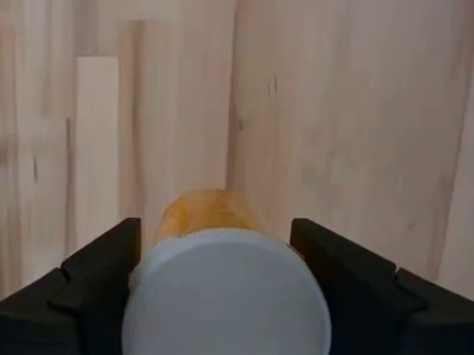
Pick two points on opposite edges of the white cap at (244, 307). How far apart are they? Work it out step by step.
Real size ≈ 4.1 cm
Opposite edges: (126, 307), (326, 307)
Size in pixels = 326 - 126 = 200 px
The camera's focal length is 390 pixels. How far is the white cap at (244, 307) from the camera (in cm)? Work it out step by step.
Depth = focal length × real size / size in pixels = 390 × 4.1 / 200 = 8.0 cm
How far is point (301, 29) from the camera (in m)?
0.246
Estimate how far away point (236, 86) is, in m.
0.269
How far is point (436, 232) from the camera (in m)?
0.231
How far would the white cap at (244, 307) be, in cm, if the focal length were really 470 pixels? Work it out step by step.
Depth = focal length × real size / size in pixels = 470 × 4.1 / 200 = 9.6 cm
